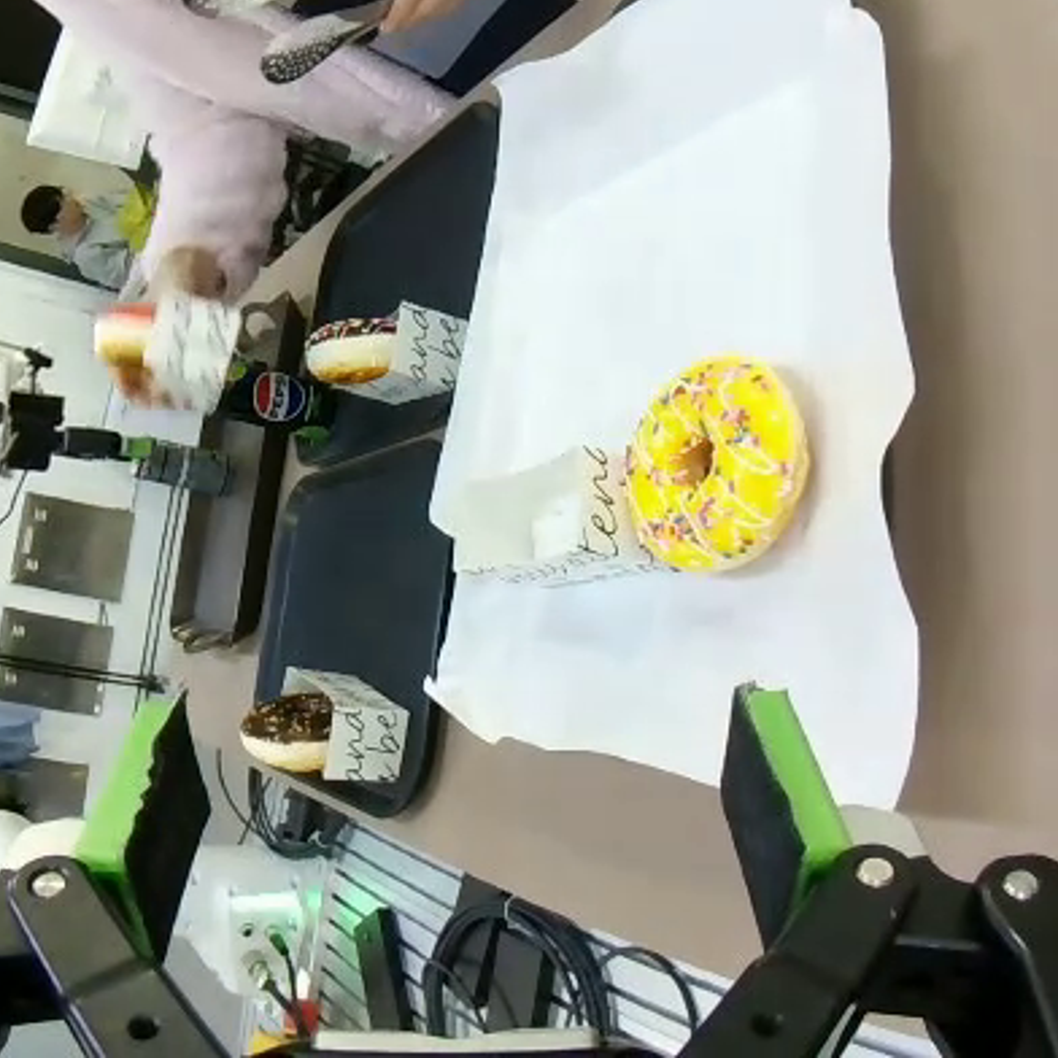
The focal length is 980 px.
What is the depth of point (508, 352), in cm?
55.2
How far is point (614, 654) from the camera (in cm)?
43.8
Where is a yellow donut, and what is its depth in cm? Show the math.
Pixel: (721, 465)
Endpoints: (719, 357), (719, 570)
Size in pixels = 570 - 357 = 213 px
True size ≈ 8.8 cm
Depth = focal length · true size / size in pixels = 980 · 8.8 / 213 = 40.5 cm
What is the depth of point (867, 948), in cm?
7.8
